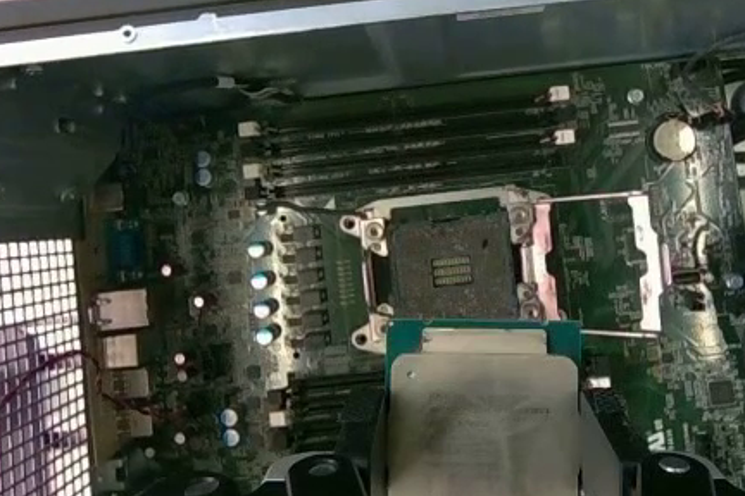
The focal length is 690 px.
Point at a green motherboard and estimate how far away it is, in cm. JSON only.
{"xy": [264, 291], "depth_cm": 33.0}
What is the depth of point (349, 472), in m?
0.108
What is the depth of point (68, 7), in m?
0.192
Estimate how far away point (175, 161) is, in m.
0.337
